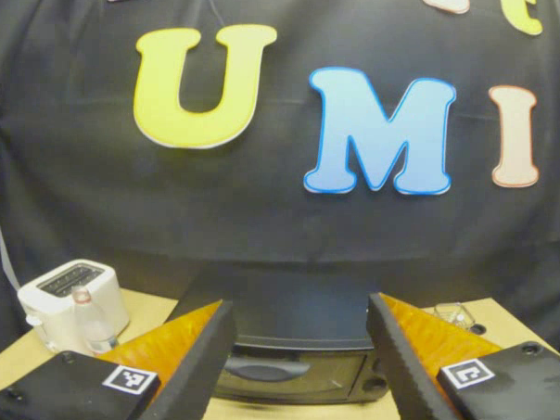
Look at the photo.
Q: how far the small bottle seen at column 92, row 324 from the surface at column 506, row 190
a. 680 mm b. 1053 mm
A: b.
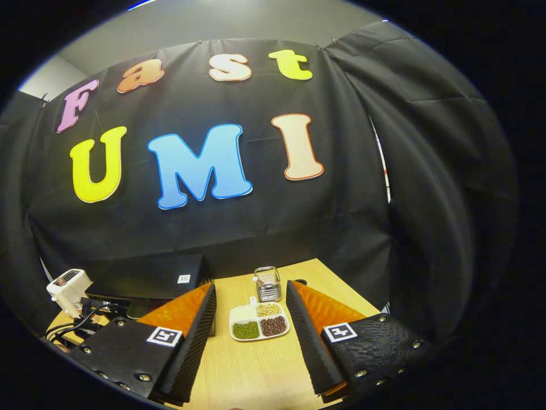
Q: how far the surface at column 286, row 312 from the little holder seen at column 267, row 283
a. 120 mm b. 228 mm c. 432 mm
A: a.
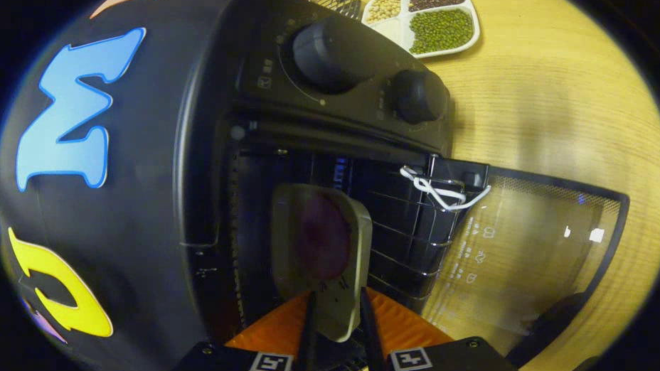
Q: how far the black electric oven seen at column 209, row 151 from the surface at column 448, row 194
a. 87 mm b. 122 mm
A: b.
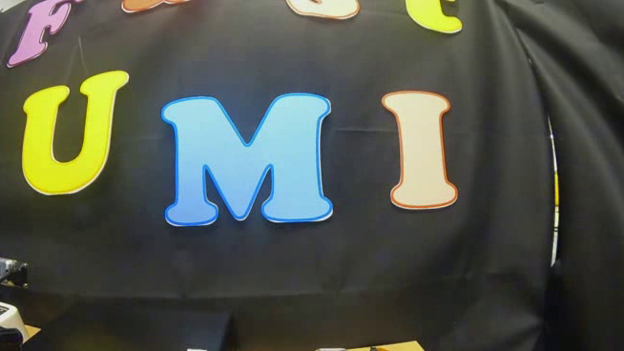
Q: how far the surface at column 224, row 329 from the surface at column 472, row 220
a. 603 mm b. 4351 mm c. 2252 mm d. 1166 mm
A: a.
